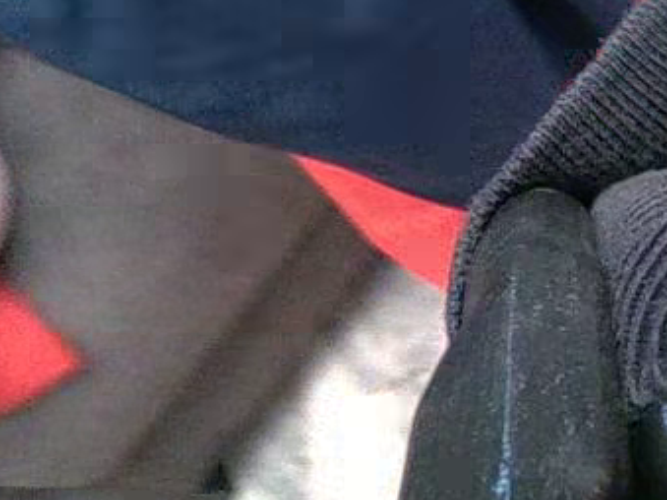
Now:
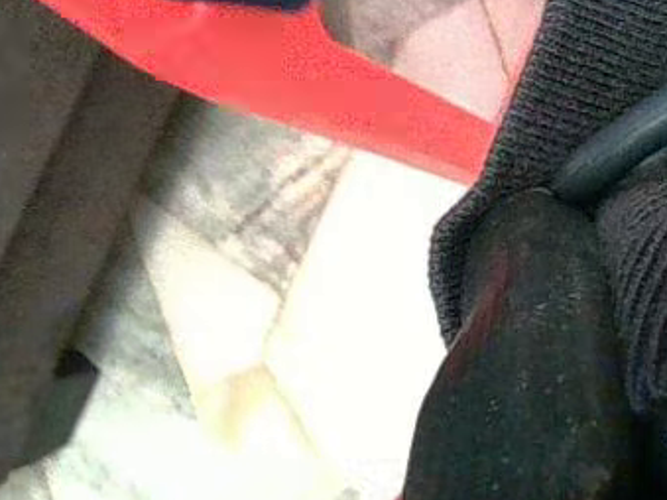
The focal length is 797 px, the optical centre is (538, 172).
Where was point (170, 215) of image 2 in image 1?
[336, 356]
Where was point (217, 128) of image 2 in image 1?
[400, 287]
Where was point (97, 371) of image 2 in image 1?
[233, 492]
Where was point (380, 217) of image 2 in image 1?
hidden
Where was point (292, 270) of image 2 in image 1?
hidden
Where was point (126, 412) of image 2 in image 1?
out of view
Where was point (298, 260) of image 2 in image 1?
hidden
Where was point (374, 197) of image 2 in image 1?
hidden
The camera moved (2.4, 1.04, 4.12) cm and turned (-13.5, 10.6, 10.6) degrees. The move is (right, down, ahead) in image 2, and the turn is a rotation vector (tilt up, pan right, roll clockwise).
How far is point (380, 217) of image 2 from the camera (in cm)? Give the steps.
Same point in image 1: hidden, so can't triangulate
Estimated depth ≈ 79.5 cm
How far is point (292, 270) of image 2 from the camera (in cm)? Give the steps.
Same point in image 1: hidden, so can't triangulate
Estimated depth ≈ 83.4 cm
